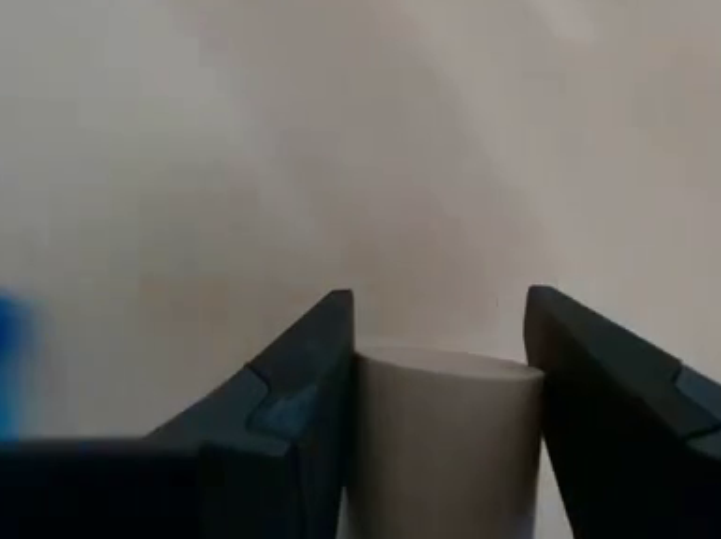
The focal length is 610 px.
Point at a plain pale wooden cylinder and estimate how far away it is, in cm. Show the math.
Position in the image: (446, 450)
Opposite edges: (357, 452), (536, 464)
Size in the image = √((536 − 357)² + (464 − 452)²) = 179 px
Actual size ≈ 2.6 cm
Distance from the camera = focal length × actual size ÷ size in the image = 610 × 2.6 ÷ 179 = 8.9 cm
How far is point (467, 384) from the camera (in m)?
0.082
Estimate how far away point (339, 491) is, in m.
0.088
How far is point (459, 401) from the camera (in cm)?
8.2
